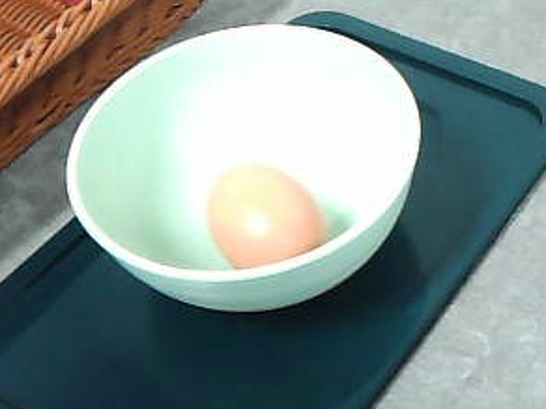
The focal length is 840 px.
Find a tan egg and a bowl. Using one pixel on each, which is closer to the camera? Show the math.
Tan egg: at (266, 221), depth ~ 32.2 cm
Bowl: at (294, 99), depth ~ 36.7 cm
Comparison: 32.2 < 36.7
Closer to the camera: tan egg
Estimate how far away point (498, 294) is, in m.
0.345
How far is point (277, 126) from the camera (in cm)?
37.2
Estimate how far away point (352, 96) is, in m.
0.352
